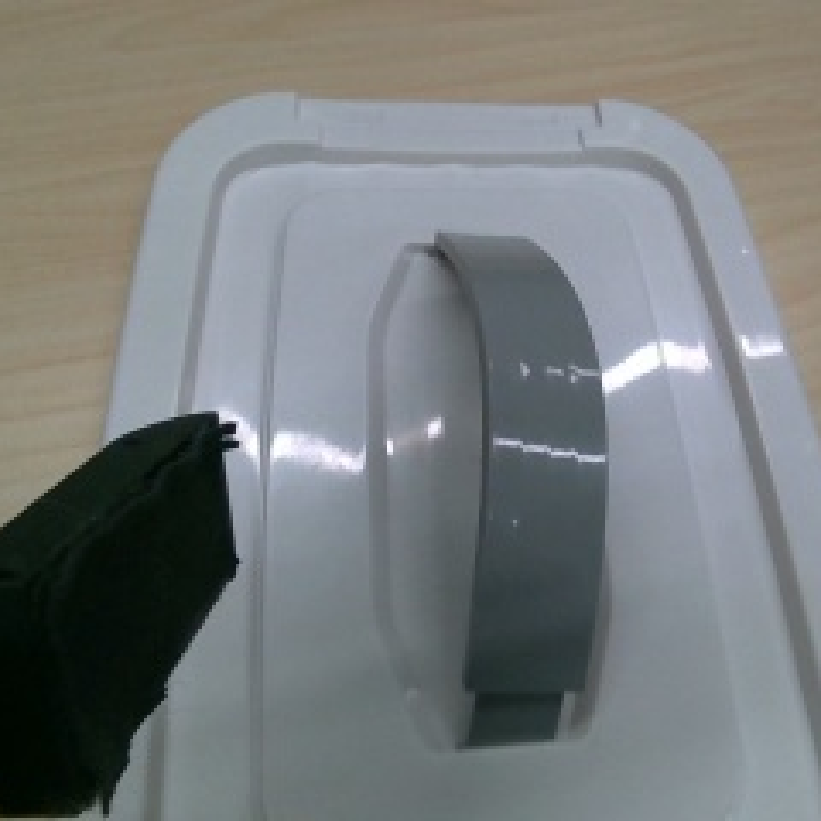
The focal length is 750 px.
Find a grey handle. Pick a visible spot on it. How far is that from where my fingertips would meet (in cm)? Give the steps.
Where the fingertips would meet: pixel (556, 460), depth ≈ 11.4 cm
Grey handle: pixel (545, 425), depth ≈ 14.3 cm
Ahead = object depth - fingertip depth = 14.3 - 11.4 = 2.9 cm
Right of the fingertips ≈ 0.0 cm
Down from the fingertips ≈ -0.5 cm
Distance = √(ahead² + right² + down²) = √(2.9² + 0.0² + (-0.5)²) = 2.9 cm
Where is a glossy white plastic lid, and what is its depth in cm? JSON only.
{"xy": [299, 323], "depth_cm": 19.5}
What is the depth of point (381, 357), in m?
0.193
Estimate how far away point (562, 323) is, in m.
0.155
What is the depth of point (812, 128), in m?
0.257
